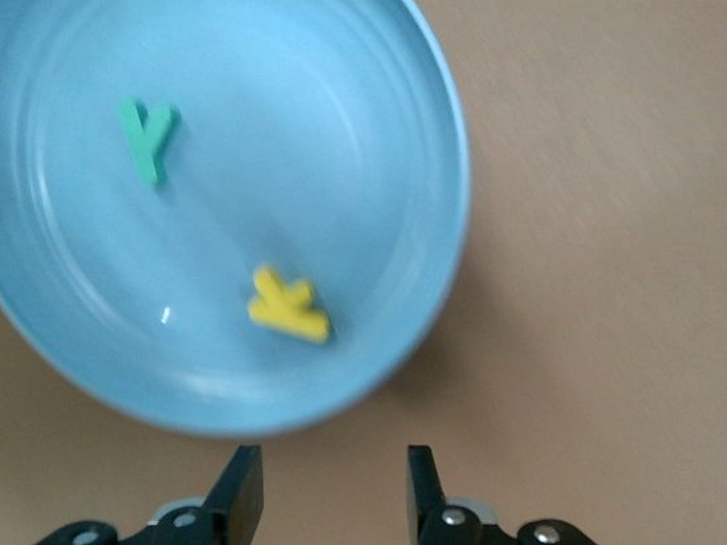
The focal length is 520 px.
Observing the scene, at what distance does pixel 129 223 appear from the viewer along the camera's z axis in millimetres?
214

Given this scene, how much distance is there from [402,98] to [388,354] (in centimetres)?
9.3

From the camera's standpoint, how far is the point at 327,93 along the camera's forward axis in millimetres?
192

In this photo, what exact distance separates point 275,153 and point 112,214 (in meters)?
0.075

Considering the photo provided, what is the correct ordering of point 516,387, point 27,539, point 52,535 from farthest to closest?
point 27,539 > point 516,387 > point 52,535

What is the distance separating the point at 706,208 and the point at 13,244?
272mm

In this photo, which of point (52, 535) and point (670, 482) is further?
point (670, 482)

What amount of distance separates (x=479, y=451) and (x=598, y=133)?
0.138 m

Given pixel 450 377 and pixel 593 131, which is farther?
pixel 450 377

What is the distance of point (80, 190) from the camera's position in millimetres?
213

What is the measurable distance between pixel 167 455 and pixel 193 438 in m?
0.018

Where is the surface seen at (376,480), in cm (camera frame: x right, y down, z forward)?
(0.6, 9.5, 23.3)

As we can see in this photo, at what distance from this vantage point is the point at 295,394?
20.8 centimetres

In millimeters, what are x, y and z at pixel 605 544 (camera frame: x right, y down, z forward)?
(107, 121, 224)

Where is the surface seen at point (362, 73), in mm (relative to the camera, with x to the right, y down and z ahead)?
(0, -72, 187)

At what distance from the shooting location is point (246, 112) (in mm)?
198

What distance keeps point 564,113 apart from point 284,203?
11.0 cm

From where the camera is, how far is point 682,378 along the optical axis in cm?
20.2

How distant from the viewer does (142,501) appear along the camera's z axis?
10.01 inches

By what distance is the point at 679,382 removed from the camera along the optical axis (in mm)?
202

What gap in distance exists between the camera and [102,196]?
213mm

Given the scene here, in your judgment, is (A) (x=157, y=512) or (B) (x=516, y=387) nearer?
(B) (x=516, y=387)

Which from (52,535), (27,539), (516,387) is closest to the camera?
(52,535)
